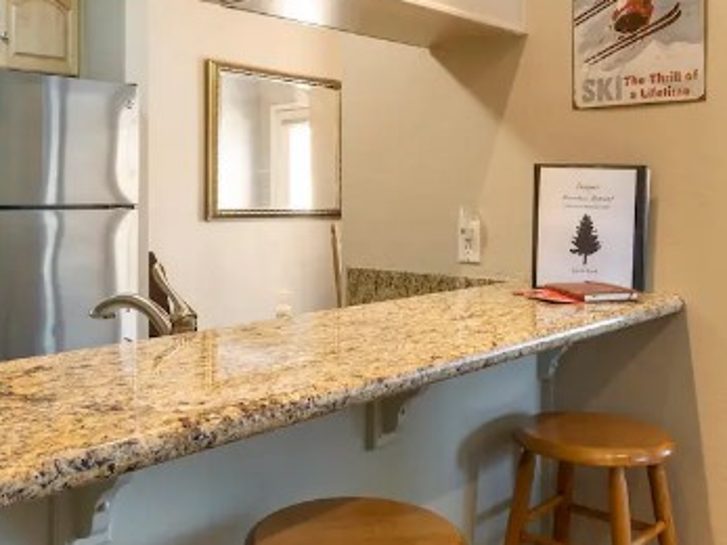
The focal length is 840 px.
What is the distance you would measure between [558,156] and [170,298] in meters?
0.97

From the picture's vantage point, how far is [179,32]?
3.61m

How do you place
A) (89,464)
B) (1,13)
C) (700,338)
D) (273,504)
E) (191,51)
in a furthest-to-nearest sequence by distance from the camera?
(191,51)
(1,13)
(700,338)
(273,504)
(89,464)

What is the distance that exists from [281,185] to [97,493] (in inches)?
123

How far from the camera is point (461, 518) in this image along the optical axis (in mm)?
1963

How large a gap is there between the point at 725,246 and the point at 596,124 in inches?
15.0

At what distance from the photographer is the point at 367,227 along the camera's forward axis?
245cm

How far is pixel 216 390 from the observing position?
1061mm

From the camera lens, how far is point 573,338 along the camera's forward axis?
1523 millimetres

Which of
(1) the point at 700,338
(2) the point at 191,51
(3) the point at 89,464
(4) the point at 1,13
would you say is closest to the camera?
(3) the point at 89,464

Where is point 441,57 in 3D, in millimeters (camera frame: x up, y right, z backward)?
(575, 202, -2207)

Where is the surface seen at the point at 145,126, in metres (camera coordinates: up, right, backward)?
(0.63, -0.94, -3.52)

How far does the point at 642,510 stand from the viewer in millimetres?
2062

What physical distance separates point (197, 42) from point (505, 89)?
206 centimetres

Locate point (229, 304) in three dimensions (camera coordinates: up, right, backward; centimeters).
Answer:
(-14, -64, -397)

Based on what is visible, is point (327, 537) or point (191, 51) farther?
point (191, 51)

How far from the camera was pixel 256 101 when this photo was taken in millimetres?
4014

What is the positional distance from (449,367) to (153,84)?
2705 mm

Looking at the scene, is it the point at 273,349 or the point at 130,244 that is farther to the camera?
the point at 130,244

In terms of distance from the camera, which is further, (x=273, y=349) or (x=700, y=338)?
(x=700, y=338)

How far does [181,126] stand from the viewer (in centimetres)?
369

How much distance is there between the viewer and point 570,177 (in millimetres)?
2012

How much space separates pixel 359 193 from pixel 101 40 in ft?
5.10
